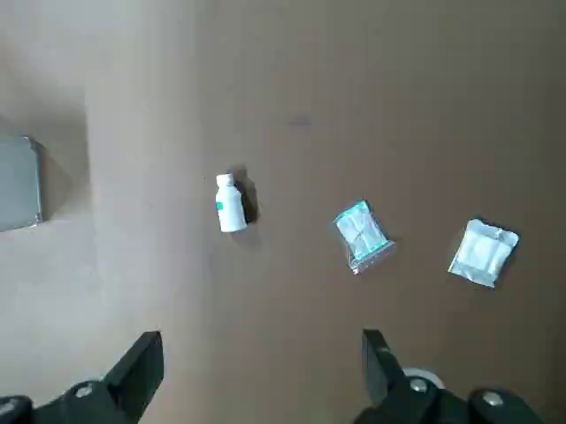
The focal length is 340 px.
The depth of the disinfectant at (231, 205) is 58.8 centimeters.
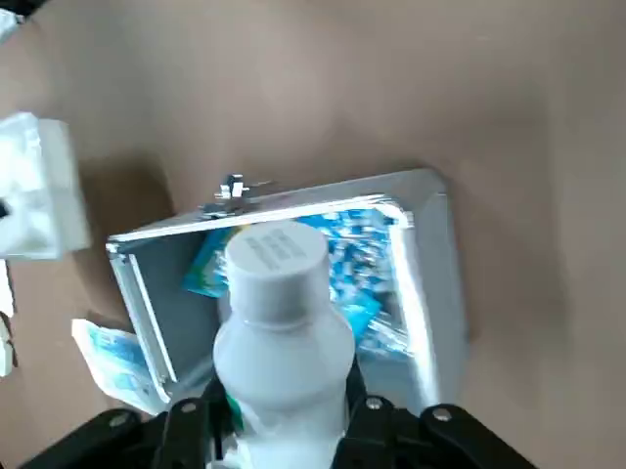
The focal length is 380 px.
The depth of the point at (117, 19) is 39.2 centimeters.
